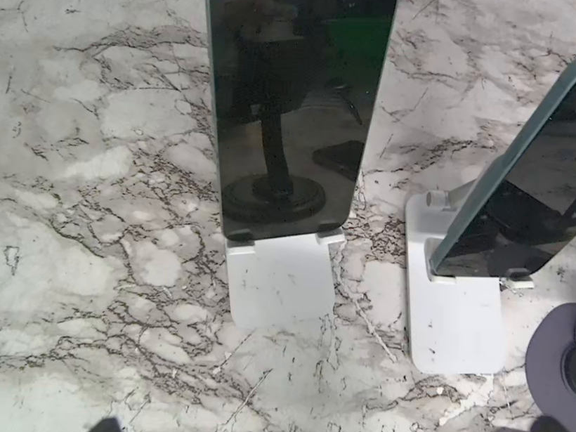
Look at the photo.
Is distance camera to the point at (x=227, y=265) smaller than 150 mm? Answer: no
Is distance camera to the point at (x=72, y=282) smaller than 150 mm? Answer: no
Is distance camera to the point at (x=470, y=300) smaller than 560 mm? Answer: yes
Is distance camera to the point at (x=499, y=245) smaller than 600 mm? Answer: yes
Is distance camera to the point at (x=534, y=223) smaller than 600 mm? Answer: yes
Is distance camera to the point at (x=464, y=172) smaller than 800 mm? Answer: yes
